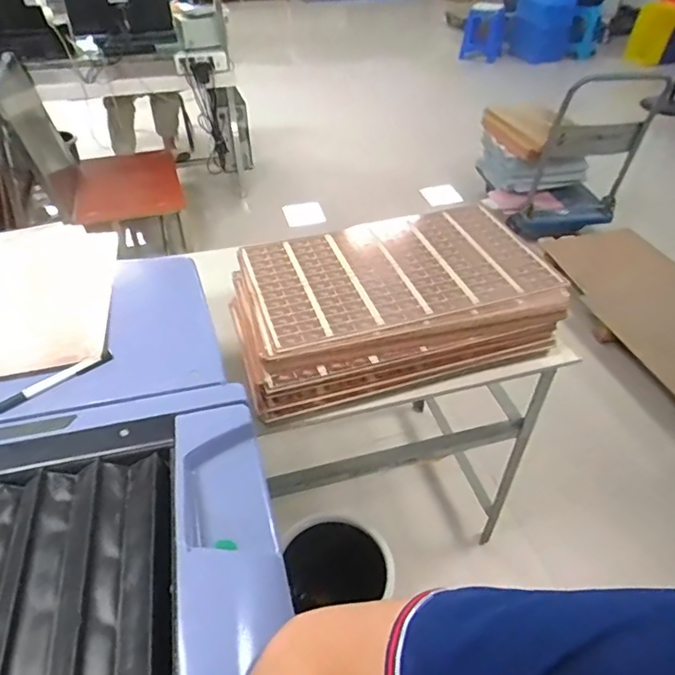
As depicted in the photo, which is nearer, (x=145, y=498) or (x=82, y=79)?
(x=145, y=498)

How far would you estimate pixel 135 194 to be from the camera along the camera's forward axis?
233.7 centimetres

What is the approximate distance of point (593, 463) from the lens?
1.582 metres

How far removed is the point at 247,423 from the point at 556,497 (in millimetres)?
1448

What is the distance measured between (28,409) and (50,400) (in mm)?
22

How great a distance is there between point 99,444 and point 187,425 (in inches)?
3.50

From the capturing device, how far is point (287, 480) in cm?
95.3

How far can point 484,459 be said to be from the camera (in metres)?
1.497

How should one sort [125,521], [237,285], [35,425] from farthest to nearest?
[237,285], [35,425], [125,521]

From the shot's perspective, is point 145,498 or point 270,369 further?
point 270,369

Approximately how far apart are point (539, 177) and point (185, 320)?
2.191 meters

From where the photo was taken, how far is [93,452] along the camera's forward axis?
0.498 meters

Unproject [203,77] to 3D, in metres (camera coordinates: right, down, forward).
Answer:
(-0.612, -1.183, 2.323)

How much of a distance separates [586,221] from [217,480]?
2.512 metres

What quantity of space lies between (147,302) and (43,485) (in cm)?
25.9

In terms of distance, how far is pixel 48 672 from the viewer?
14.76 inches

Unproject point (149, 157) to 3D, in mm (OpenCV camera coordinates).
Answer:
(-846, -810, 2300)

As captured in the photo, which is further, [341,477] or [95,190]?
[95,190]

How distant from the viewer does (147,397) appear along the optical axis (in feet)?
1.820

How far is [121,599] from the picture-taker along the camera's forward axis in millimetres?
417

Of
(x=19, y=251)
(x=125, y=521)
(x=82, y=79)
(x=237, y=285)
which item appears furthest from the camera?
(x=82, y=79)

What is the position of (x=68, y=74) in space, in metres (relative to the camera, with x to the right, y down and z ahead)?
(-1.170, -1.143, 2.217)

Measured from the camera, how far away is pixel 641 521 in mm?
1610
